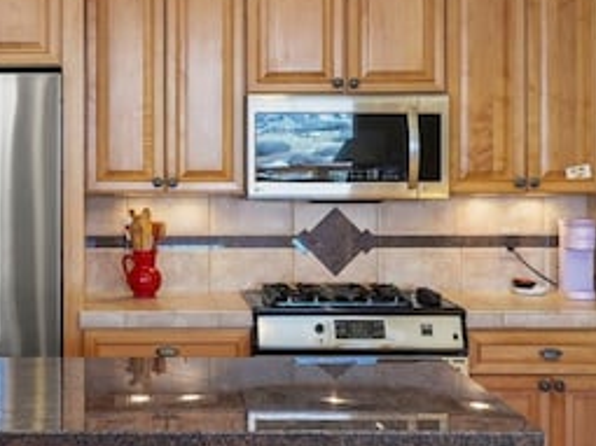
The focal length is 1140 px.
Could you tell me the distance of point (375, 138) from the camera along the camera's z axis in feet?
14.4

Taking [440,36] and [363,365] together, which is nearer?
[363,365]

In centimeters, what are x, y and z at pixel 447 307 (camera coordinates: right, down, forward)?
(53, 30, 423)

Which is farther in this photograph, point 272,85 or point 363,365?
point 272,85

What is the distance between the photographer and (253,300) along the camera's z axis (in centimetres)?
434

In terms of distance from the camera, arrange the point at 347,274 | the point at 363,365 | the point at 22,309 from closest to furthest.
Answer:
1. the point at 363,365
2. the point at 22,309
3. the point at 347,274

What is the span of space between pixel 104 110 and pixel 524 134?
5.26ft

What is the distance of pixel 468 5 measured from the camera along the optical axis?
444cm

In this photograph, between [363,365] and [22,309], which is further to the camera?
[22,309]

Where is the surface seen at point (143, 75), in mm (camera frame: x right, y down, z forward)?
(-582, -558, 4285)

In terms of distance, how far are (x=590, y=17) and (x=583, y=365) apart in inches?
51.8

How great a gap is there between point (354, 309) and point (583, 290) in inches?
39.4

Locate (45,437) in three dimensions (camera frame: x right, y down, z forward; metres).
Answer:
(-0.49, 0.42, 2.20)

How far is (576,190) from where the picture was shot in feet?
14.9

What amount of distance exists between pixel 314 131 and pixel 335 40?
0.36m

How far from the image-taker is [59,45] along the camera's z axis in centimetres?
398

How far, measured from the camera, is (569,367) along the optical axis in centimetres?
427

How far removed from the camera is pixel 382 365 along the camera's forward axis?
2.86 m

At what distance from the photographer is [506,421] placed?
2.37m

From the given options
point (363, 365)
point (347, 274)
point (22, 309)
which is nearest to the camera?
point (363, 365)

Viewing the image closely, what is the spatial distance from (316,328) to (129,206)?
0.98 meters

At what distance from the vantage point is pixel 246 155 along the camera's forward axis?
433 cm

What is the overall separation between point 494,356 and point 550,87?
3.48 ft
